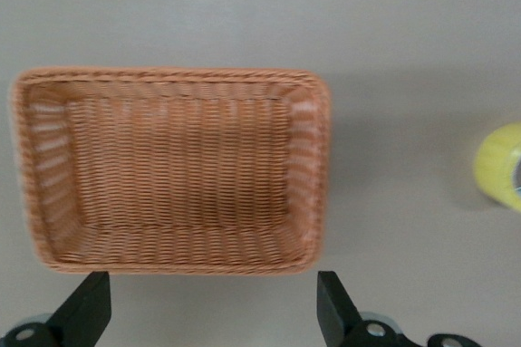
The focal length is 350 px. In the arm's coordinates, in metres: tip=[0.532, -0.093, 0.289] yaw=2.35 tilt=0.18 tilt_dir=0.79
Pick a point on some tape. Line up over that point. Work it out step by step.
Tape: at (498, 165)
Spot straight below the gripper: (227, 135)
Error right in the image ≈ 0.333 m
Error up in the image ≈ -0.040 m
Image right, in the arm's axes = (cos(yaw), sin(yaw)) = (cos(2.35), sin(2.35)) = (-0.703, 0.711)
Image up, in the arm's axes = (-sin(yaw), cos(yaw)) = (-0.711, -0.703)
Move = error right * image right + error up * image up = 0.333 * (-0.703, 0.711) + (-0.040) * (-0.711, -0.703) = (-0.206, 0.265) m
Target = tip + move = (0.532, -0.093) + (-0.206, 0.265) = (0.326, 0.172) m
Length of the move = sqrt((-0.206)^2 + 0.265^2) = 0.336 m
Lined up to begin with (within 0.02 m)? 0.336 >= 0.02, so no
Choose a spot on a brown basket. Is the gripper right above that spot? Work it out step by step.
Brown basket: at (158, 169)
Spot straight below the gripper: (227, 135)
Error right in the image ≈ -0.091 m
Error up in the image ≈ -0.042 m
Image right, in the arm's axes = (cos(yaw), sin(yaw)) = (cos(2.35), sin(2.35)) = (-0.703, 0.711)
Image up, in the arm's axes = (-sin(yaw), cos(yaw)) = (-0.711, -0.703)
Move = error right * image right + error up * image up = -0.091 * (-0.703, 0.711) + (-0.042) * (-0.711, -0.703) = (0.094, -0.035) m
Target = tip + move = (0.532, -0.093) + (0.094, -0.035) = (0.626, -0.128) m
Length of the move = sqrt(0.094^2 + (-0.035)^2) = 0.100 m
Lined up (within 0.02 m)? 0.100 >= 0.02, so no
